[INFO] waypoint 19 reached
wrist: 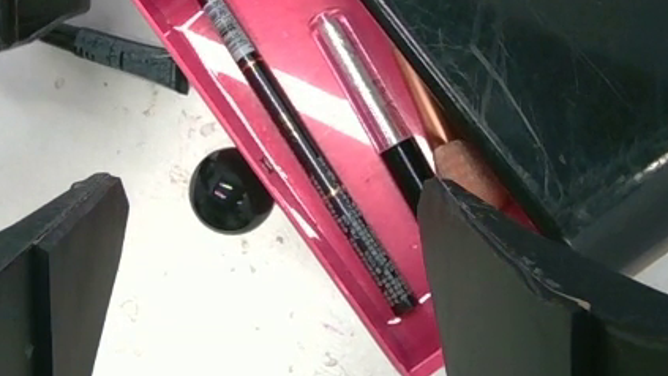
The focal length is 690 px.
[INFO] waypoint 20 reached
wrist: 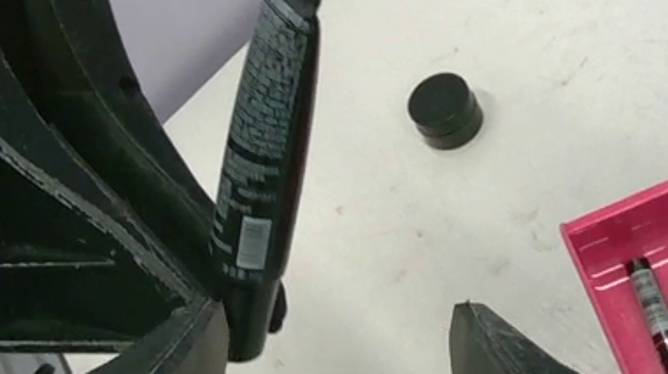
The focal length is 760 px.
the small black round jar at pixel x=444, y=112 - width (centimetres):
4
